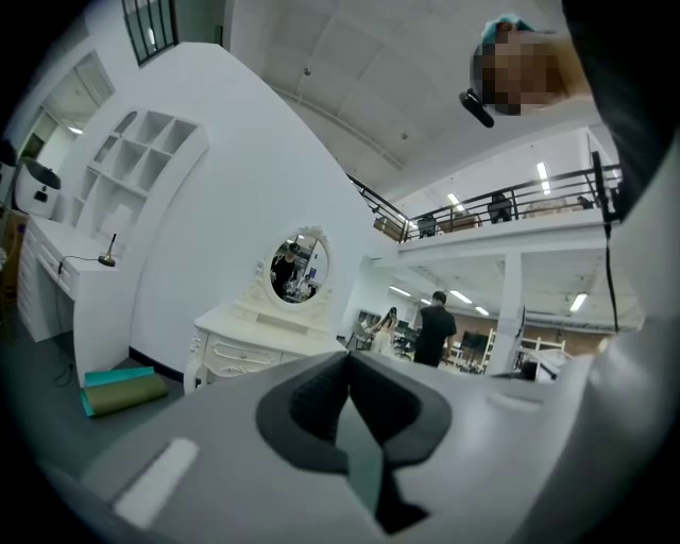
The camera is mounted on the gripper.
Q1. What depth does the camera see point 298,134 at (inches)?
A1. 48.9 inches

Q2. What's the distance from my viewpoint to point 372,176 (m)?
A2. 5.125 meters

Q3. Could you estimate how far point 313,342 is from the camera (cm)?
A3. 109.1 centimeters

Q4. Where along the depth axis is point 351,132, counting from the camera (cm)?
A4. 381.1 centimeters

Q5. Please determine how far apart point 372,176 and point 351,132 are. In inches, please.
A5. 67.1 inches

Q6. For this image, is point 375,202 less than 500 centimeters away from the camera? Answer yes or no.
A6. yes

